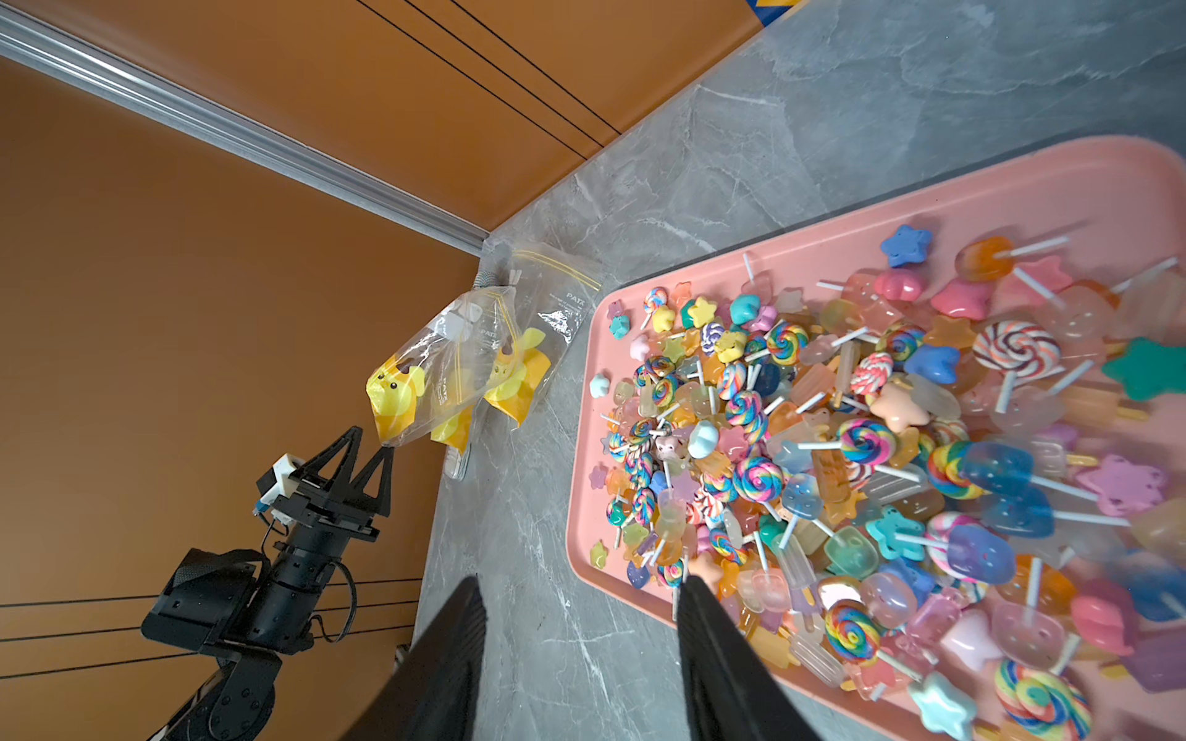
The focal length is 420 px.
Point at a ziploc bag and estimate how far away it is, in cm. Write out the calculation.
Position in the image: (442, 368)
Opposite edges: (375, 421), (514, 313)
Apparent span = sqrt((514 - 375)^2 + (421 - 313)^2) = 176 px
Real span ≈ 21.3 cm
Depth = focal length * real span / apparent span = 420 * 21.3 / 176 = 50.8 cm
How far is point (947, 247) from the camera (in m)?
0.233
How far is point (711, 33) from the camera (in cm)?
42.1
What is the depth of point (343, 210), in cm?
72.3
